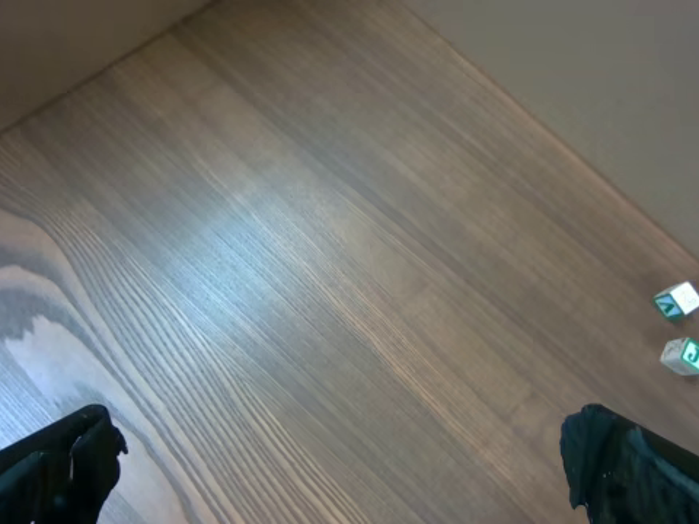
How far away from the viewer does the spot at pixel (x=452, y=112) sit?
Maybe 0.633 meters.
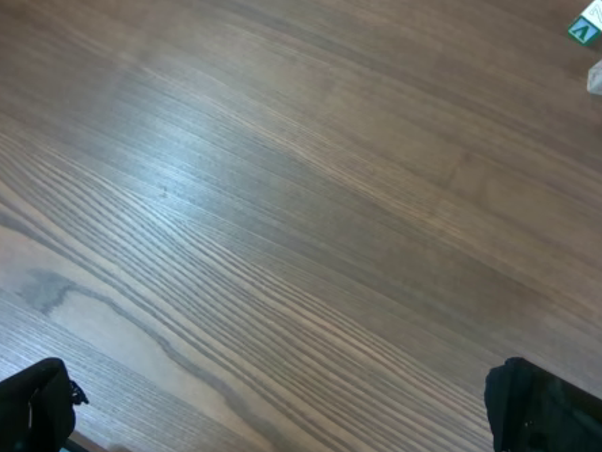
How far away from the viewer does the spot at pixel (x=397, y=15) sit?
Maybe 0.522 meters.
